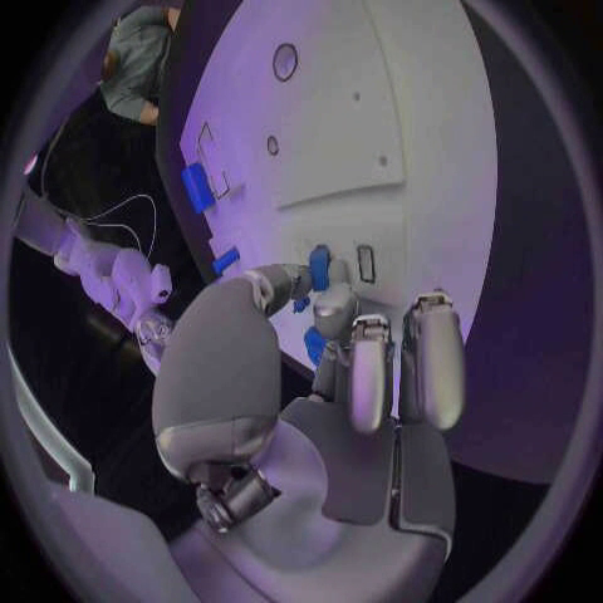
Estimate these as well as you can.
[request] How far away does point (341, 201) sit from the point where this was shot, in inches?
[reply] 4.2 inches
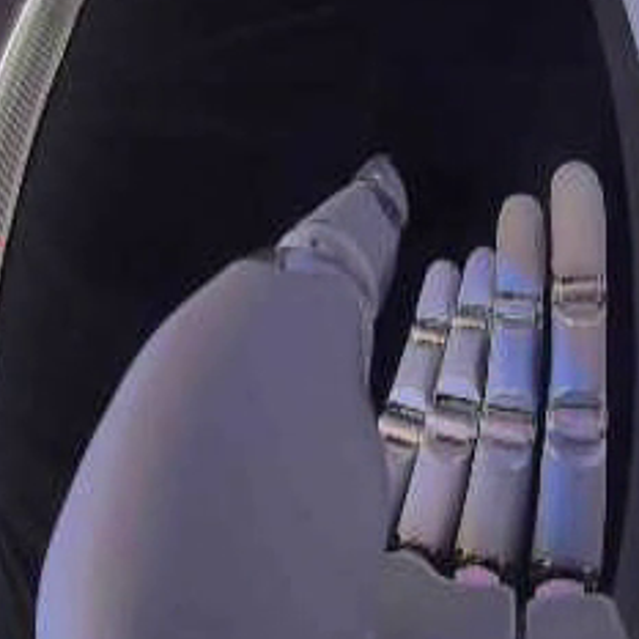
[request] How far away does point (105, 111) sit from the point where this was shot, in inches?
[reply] 33.4 inches
